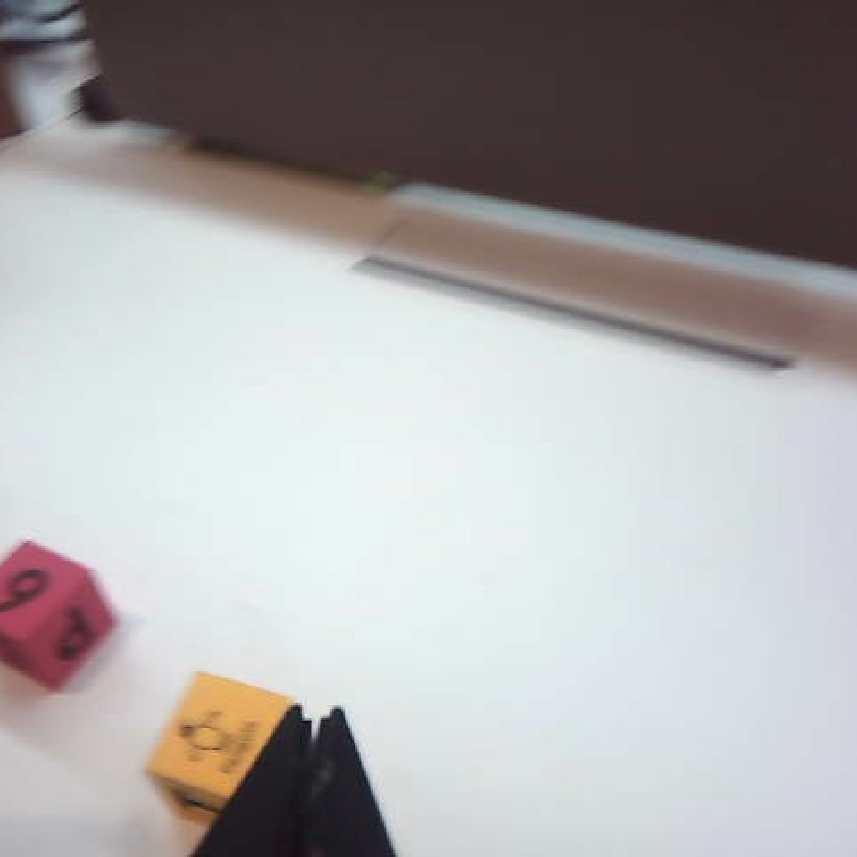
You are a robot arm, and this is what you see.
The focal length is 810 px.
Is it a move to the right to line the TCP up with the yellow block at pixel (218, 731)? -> No.
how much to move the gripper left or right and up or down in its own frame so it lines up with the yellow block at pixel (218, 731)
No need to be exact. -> Left by 7 centimetres; down by 23 centimetres.
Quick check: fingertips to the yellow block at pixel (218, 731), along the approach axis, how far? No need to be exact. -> 18 centimetres.
